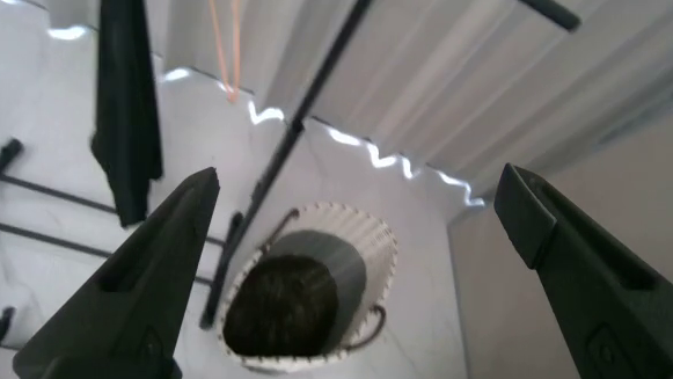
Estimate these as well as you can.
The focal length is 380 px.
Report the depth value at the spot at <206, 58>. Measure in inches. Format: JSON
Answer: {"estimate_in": 57.4}
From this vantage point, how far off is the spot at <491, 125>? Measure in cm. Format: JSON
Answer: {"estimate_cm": 147.8}
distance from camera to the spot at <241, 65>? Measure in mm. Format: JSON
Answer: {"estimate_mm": 1465}
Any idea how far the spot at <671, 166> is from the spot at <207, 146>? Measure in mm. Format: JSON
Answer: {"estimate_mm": 1509}
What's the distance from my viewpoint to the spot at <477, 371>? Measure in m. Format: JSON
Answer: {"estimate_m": 1.418}
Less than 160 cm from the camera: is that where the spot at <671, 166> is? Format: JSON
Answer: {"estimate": true}
